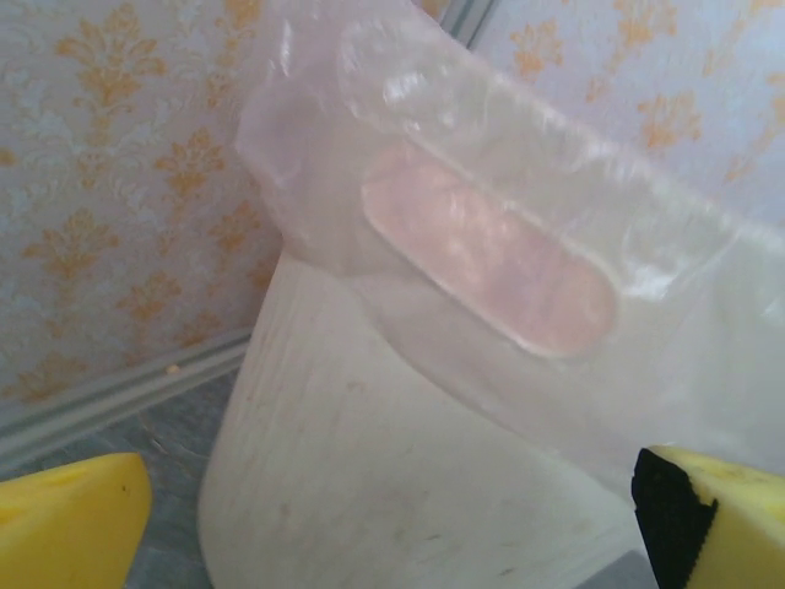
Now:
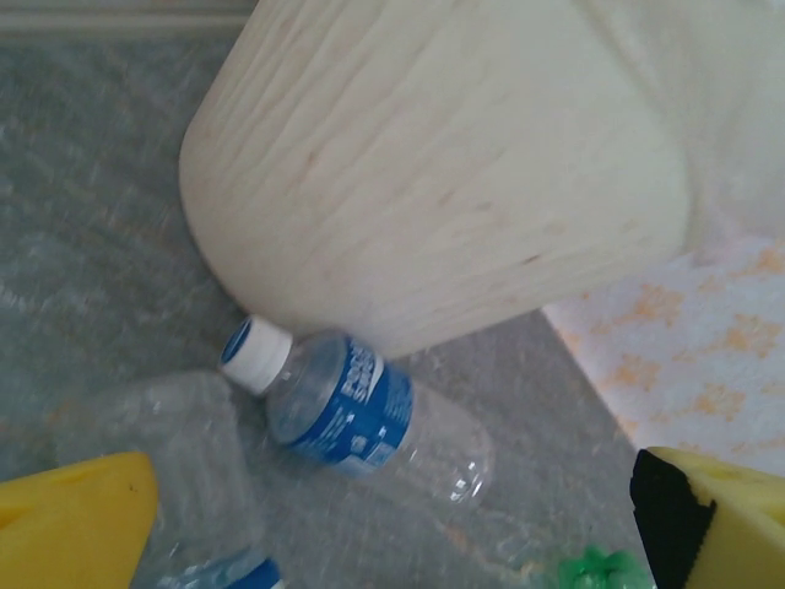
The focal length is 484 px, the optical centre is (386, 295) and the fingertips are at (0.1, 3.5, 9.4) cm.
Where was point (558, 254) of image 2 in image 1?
[530, 562]
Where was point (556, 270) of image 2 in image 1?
[540, 573]
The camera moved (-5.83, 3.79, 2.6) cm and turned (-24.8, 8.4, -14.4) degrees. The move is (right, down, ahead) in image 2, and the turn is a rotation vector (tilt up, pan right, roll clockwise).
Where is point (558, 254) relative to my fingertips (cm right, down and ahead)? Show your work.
Same point in image 1: (530, 562)
Lens distortion: small
With the camera's turn undone = (530, 562) rotated by (24.8, -8.4, 14.4) degrees = (406, 342)
Shift in x = 406 - 558 = -152 px
Pixels from centre = 406 - 386 = 20 px
Depth = (focal length * move right - pixels from centre * move ahead) / shift = (484 * (-5.83) - 20 * 2.6) / (-152) = (-2821.72 - 52) / (-152) = -2873.72 / (-152) = 18.9 cm
Right of the camera = (x - centre x) * depth / focal length = (558 - 386) * 18.9 / 484 = 6.7 cm
Down from the camera = (y - centre y) * depth / focal length = (254 - 295) * 18.9 / 484 = -1.6 cm
Offset = (right, down, depth) - fingertips = (6.7, -1.6, 18.9) - (0.1, 3.5, 9.4) = (6.6, -5.1, 9.5) cm
Between the fingers? no
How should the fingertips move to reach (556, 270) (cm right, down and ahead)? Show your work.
Same point in image 1: (540, 573)
Lens distortion: small
With the camera's turn undone = (540, 573) rotated by (24.8, -8.4, 14.4) degrees = (411, 352)
Shift in x = 411 - 556 = -145 px
Pixels from centre = 411 - 386 = 25 px
Depth = (focal length * move right - pixels from centre * move ahead) / shift = (484 * (-5.83) - 25 * 2.6) / (-145) = (-2821.72 - 65) / (-145) = -2886.72 / (-145) = 19.9 cm
Right of the camera = (x - centre x) * depth / focal length = (556 - 386) * 19.9 / 484 = 7.0 cm
Down from the camera = (y - centre y) * depth / focal length = (270 - 295) * 19.9 / 484 = -1.0 cm
Offset = (right, down, depth) - fingertips = (7.0, -1.0, 19.9) - (0.1, 3.5, 9.4) = (6.9, -4.5, 10.5) cm
Between the fingers? no
